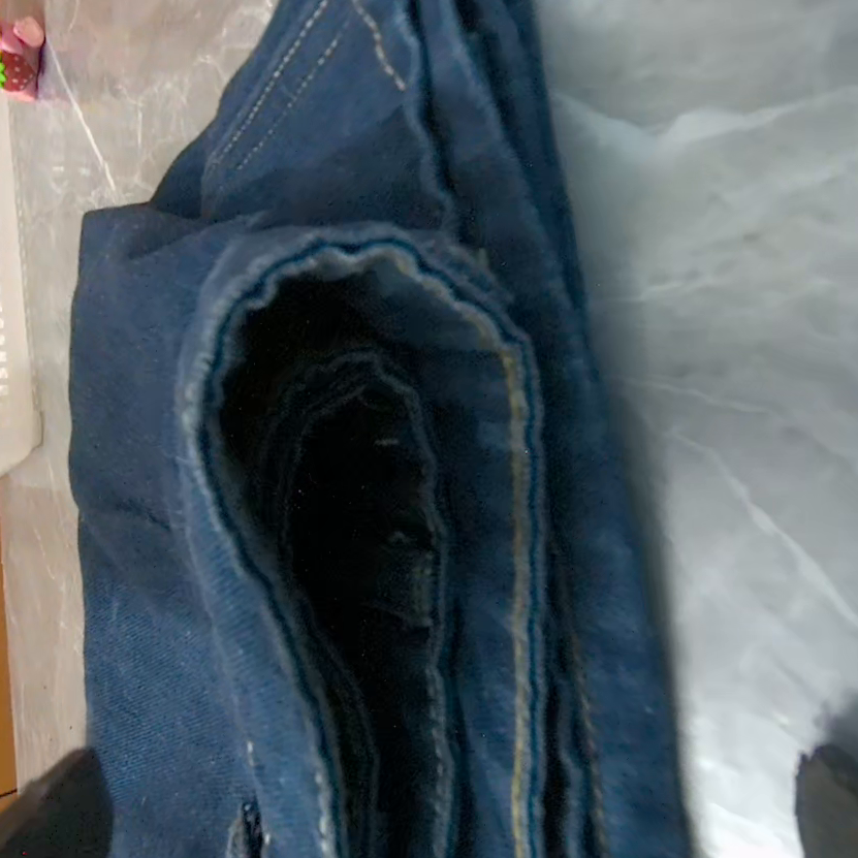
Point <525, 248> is 16 millimeters above the work surface.
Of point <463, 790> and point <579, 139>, point <579, 139> is lower.
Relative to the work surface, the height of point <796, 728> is 0 millimeters.
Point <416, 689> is 26 millimeters above the work surface.
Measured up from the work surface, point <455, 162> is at 21 millimeters.
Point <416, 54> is 25 millimeters above the work surface.
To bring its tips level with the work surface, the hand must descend 41 millimeters.
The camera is 100 millimeters above the work surface.
